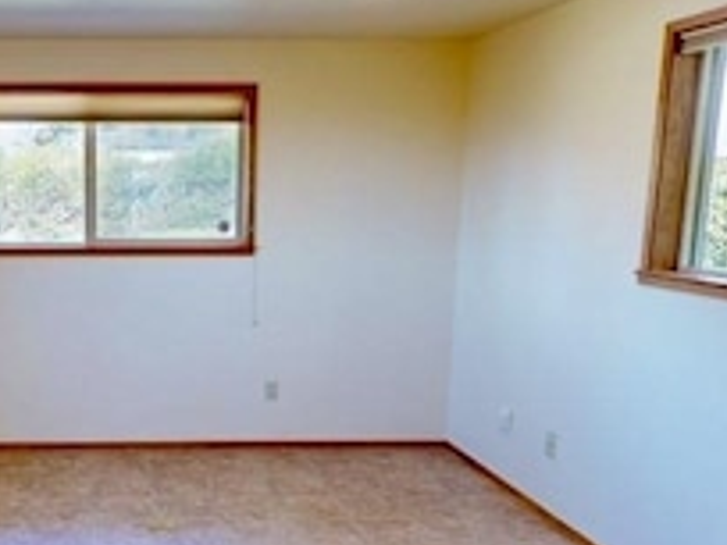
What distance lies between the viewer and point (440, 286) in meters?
5.20

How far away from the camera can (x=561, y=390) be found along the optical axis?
4209 millimetres

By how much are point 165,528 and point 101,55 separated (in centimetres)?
249

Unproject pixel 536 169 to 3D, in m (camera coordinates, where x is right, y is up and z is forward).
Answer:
(0.72, 0.47, 4.47)

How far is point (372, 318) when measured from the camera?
16.7 feet

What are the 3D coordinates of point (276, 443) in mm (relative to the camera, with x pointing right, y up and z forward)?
(-542, -1003, 4968)

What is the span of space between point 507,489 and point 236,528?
1.50 meters

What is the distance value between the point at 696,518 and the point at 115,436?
2847 mm

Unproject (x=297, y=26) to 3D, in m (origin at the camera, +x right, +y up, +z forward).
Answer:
(-0.39, 1.23, 4.45)

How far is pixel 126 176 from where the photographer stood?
4587 mm

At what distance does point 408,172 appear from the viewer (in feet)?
16.6

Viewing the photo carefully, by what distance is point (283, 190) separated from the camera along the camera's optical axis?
4.82 m

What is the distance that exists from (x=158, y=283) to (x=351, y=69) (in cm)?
157

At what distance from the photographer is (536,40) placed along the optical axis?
447 centimetres

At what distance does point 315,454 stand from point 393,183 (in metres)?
1.59

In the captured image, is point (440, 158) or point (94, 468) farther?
point (440, 158)

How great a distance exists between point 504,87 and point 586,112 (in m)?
0.75

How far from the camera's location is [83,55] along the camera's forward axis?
4.36 metres

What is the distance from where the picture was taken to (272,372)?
4.93 m
